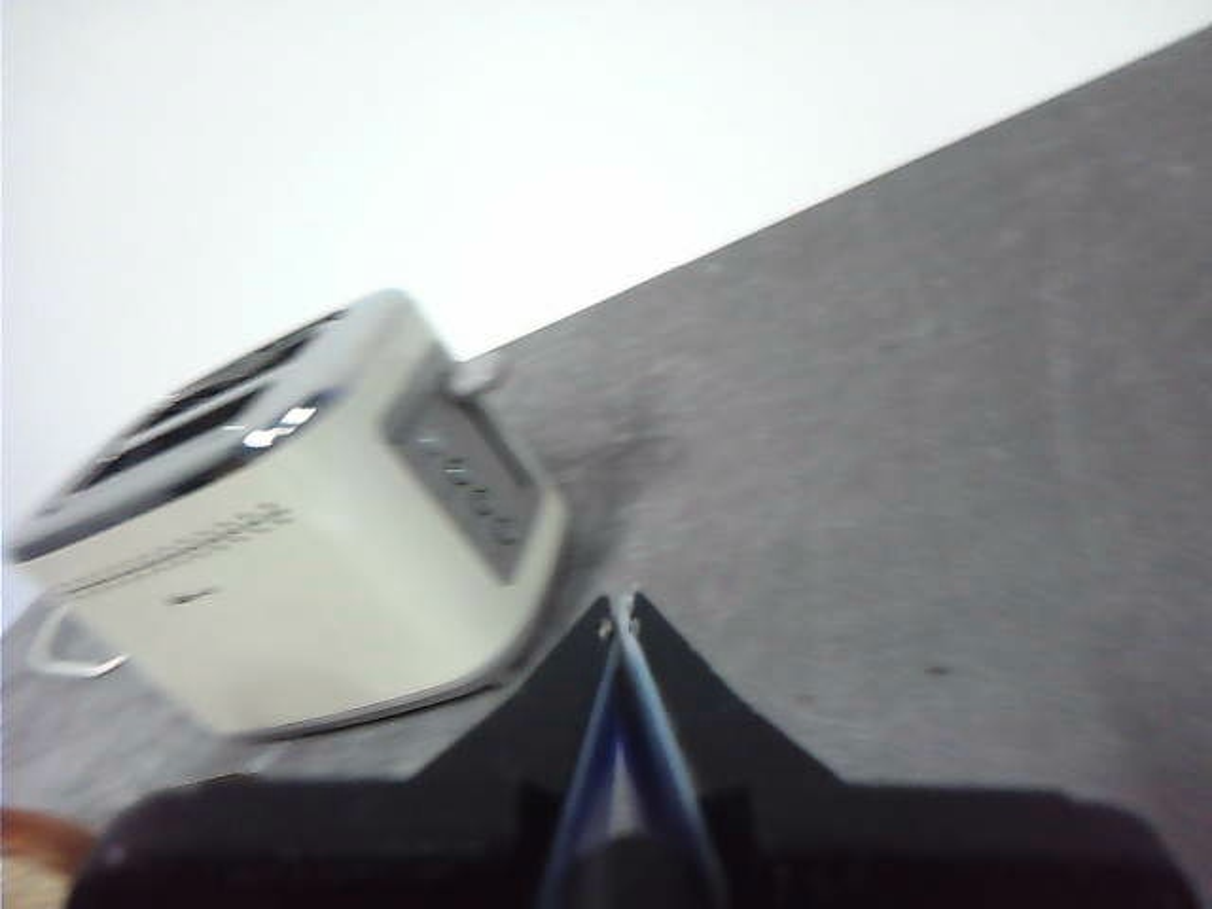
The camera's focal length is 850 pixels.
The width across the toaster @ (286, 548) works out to 25 cm.
